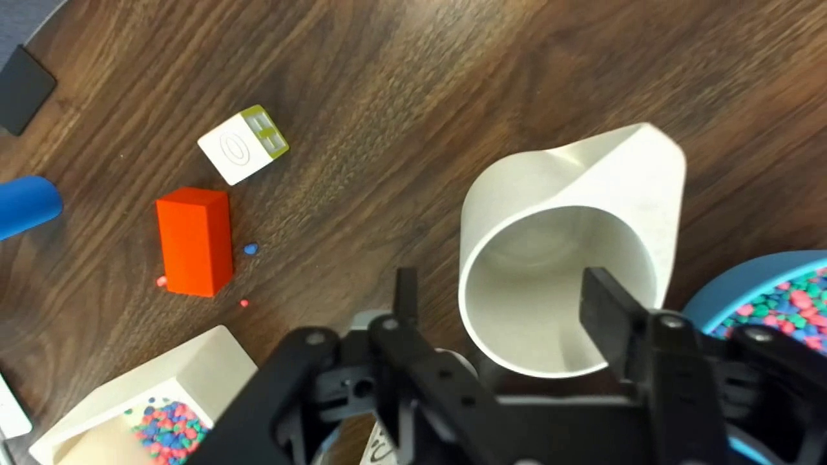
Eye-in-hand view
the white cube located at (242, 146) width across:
4.2 cm.
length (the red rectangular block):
6.8 cm.
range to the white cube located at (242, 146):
26.1 cm.
